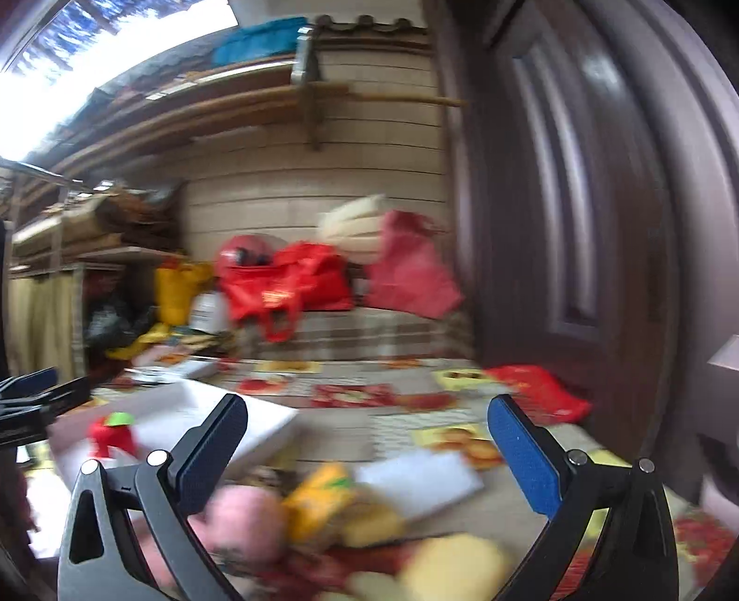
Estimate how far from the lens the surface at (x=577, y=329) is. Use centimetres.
Looks like 61.8 centimetres.

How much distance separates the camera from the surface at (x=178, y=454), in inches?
The surface at (x=178, y=454) sits about 2.4 inches away.

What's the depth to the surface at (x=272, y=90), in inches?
It's 29.0 inches away.

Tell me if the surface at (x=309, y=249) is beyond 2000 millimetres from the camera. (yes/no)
No.

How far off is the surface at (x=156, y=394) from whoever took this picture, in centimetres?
The depth is 36.7 centimetres.

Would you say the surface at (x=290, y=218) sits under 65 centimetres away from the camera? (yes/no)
No.

